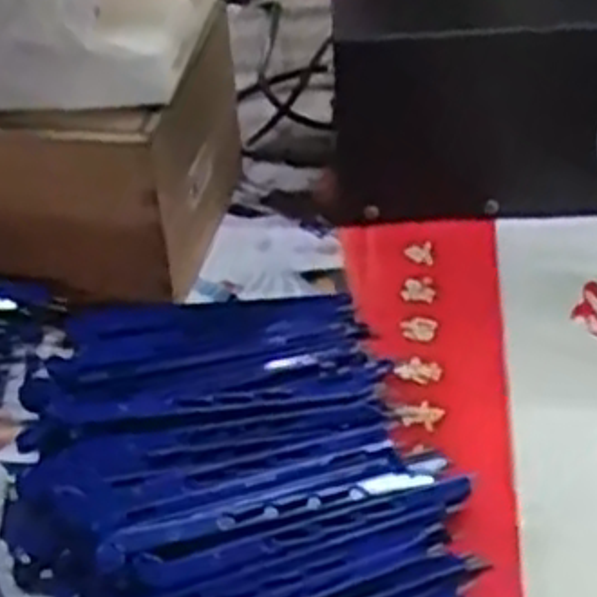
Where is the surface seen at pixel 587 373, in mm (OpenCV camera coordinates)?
(121, 32, 492)

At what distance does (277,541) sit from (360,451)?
5.2cm

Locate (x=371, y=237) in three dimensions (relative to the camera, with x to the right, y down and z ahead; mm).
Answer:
(36, -30, 578)

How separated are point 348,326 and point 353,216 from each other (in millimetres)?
102

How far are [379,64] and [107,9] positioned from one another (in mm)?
145

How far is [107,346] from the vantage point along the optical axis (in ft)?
1.67

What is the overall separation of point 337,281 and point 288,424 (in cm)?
13.1

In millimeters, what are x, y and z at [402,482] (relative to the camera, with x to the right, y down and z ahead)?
(37, 67, 418)

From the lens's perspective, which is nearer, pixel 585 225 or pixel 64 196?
pixel 64 196

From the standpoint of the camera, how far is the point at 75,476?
0.41 m

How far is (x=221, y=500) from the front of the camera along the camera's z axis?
40.4 cm

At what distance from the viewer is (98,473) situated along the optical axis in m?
0.41

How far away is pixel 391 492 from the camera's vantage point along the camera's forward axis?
0.41 meters

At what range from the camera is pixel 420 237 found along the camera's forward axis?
577 mm

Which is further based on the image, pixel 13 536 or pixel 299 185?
pixel 299 185

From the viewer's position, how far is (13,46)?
467mm

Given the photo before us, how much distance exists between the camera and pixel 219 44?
564 mm

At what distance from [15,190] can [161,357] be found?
0.324 ft

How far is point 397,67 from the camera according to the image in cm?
58.1

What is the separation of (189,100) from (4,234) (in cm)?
10.5

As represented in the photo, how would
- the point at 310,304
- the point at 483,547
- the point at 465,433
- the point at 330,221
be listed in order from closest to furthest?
the point at 483,547 → the point at 465,433 → the point at 310,304 → the point at 330,221

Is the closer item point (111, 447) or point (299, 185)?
point (111, 447)

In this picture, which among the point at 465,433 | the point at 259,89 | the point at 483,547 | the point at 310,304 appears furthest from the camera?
the point at 259,89
